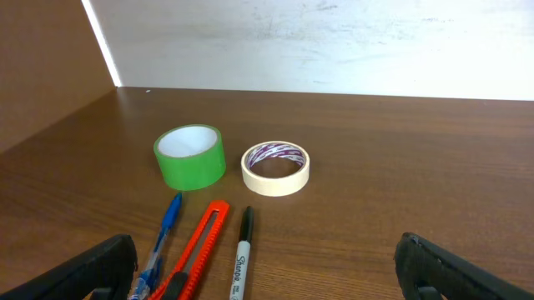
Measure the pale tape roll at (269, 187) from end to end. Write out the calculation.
True size: about 8.4 cm
Edge pixels: (242, 168), (309, 168)
Apparent size = 309 - 242 = 67 px
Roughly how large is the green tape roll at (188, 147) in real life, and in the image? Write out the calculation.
True size: about 8.4 cm
Edge pixels: (159, 165), (223, 149)
Apparent size = sqrt((223 - 159)^2 + (165 - 149)^2) = 66 px
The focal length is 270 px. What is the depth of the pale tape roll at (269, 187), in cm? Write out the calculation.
Depth = focal length * true size / apparent size = 270 * 8.4 / 67 = 33.9 cm
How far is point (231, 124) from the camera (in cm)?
49.8
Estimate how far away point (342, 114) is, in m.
0.508
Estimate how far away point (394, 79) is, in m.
0.550
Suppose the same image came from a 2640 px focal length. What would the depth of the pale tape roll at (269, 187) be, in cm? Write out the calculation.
Depth = focal length * true size / apparent size = 2640 * 8.4 / 67 = 331.0 cm
